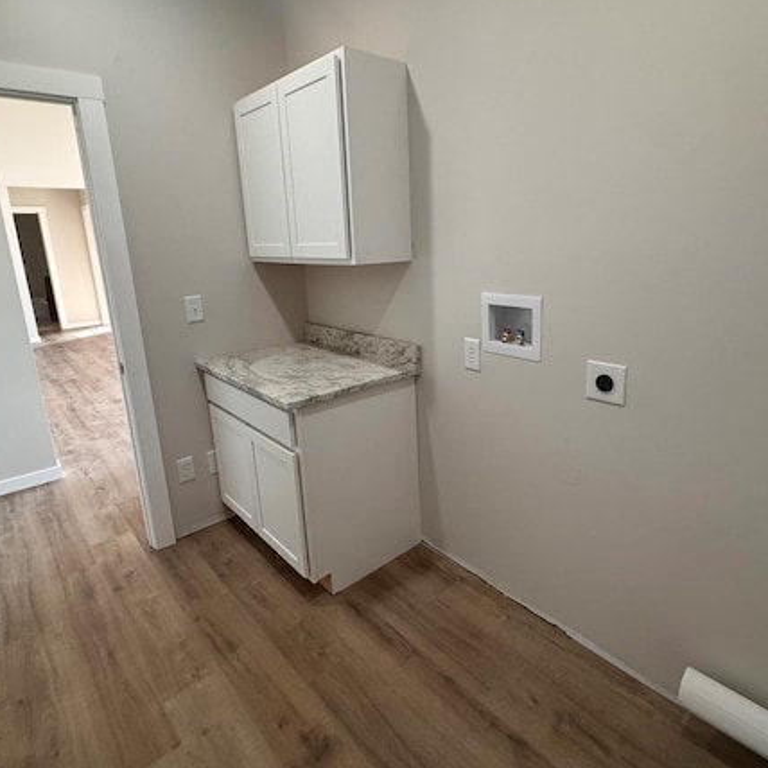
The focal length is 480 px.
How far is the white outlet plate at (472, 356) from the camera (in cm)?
187.9
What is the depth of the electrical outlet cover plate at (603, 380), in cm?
149.0
